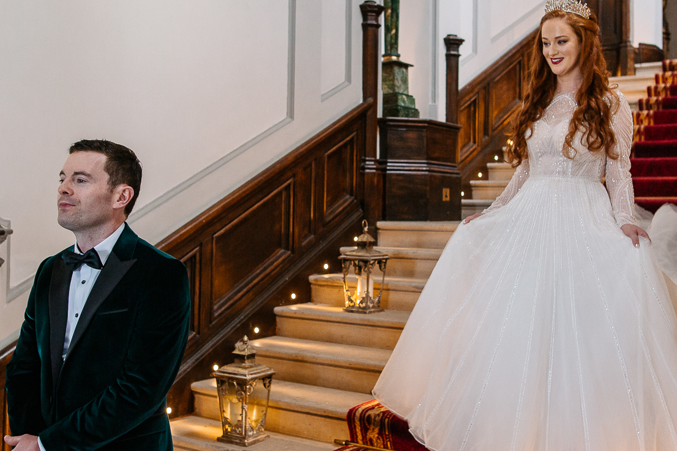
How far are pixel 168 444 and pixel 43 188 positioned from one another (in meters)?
1.65

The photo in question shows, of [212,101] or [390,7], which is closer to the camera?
[212,101]

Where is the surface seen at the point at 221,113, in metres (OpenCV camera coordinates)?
(-0.60, -0.58, 4.03)

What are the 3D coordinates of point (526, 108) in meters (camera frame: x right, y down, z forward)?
(0.70, -0.43, 2.84)

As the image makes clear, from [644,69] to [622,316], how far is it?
21.4 ft

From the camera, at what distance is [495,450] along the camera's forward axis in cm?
229

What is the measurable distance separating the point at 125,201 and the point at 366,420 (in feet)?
5.44

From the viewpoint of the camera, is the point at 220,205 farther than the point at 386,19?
No

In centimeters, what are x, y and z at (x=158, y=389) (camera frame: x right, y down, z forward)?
(-38, 35, 170)

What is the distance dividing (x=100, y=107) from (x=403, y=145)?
6.69 feet

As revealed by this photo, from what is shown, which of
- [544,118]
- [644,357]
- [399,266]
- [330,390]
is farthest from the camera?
[399,266]

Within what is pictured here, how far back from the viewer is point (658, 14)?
8.92 meters

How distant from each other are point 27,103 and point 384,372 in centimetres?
176

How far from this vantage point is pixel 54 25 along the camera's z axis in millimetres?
3234

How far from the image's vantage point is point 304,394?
3.47 m

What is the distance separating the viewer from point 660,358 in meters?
2.27

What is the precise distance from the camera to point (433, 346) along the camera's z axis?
2680 millimetres

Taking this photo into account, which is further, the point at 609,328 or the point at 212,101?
the point at 212,101

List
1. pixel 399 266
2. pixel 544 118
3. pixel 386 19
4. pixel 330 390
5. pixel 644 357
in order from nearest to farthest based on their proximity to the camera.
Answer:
1. pixel 644 357
2. pixel 544 118
3. pixel 330 390
4. pixel 399 266
5. pixel 386 19

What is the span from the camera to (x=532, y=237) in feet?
8.56

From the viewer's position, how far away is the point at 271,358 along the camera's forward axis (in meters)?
3.81

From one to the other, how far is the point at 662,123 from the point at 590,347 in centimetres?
434

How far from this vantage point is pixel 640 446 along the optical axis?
7.08ft
